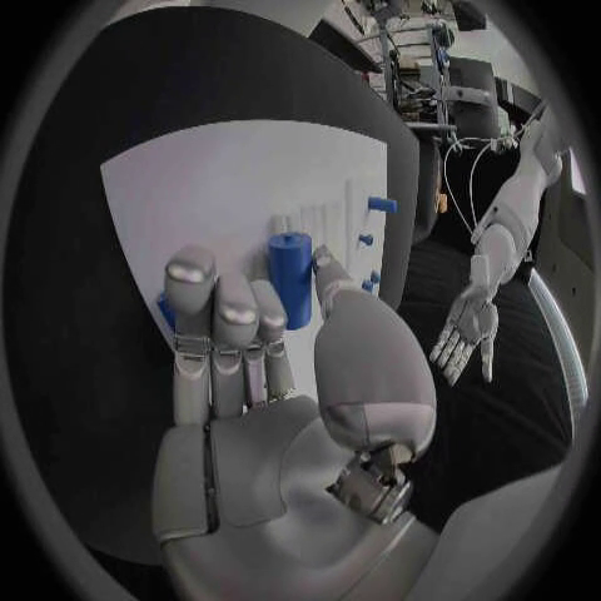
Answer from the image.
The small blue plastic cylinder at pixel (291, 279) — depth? 0.137 m
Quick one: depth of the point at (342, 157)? 0.168 m
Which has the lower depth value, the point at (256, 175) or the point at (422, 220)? the point at (256, 175)
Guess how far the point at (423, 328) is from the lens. 1.177 m
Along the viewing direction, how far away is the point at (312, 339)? 0.236 m
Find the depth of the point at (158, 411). 0.111 m
